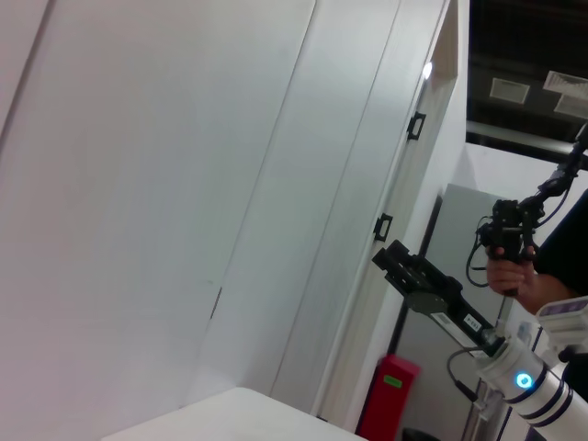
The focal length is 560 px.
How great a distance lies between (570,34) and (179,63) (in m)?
2.724

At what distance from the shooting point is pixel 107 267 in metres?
0.475

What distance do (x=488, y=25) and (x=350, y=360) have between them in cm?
193.9

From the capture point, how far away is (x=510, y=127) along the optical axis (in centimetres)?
305.7

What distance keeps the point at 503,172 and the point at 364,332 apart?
158.7 cm

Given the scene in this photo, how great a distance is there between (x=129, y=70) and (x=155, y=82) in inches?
1.34

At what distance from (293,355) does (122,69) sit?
2.430 ft

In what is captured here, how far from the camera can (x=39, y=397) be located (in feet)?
1.465

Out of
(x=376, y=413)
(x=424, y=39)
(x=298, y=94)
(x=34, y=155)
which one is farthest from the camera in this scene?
(x=376, y=413)

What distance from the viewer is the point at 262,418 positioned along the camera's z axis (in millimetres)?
783

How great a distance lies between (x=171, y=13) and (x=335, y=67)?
42.3 centimetres

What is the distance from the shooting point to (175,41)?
46.9 cm

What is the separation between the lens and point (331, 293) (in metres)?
1.171

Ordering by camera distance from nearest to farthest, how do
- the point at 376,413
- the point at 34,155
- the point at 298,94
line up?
the point at 34,155 → the point at 298,94 → the point at 376,413

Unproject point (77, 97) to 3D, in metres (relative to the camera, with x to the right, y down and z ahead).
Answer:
(-0.145, -0.086, 0.388)

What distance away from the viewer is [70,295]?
17.40 inches

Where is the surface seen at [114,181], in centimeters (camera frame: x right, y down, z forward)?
(-13.8, -3.3, 44.9)

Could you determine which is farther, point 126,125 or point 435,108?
point 435,108

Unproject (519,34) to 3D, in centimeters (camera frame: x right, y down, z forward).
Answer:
(112.9, -92.0, 275.6)

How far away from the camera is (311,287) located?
1.039m

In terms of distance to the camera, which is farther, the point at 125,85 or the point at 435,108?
the point at 435,108

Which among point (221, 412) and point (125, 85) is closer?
point (125, 85)

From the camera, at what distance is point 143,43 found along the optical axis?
43.5cm
